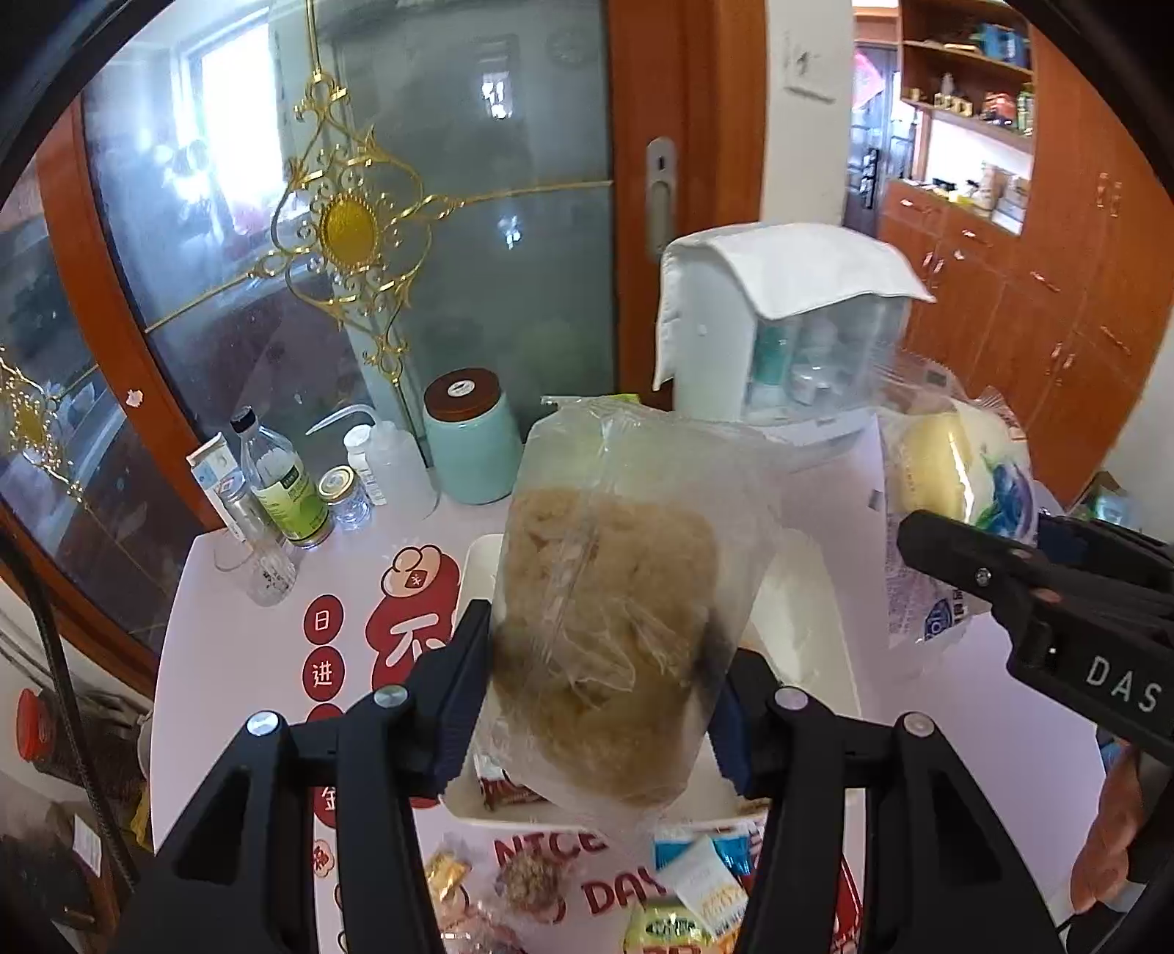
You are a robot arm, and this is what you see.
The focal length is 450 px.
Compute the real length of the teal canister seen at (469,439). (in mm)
162 mm
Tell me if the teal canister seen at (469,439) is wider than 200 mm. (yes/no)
No
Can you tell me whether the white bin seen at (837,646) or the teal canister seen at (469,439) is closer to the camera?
The white bin
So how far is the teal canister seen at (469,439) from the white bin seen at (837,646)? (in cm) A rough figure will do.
41 cm
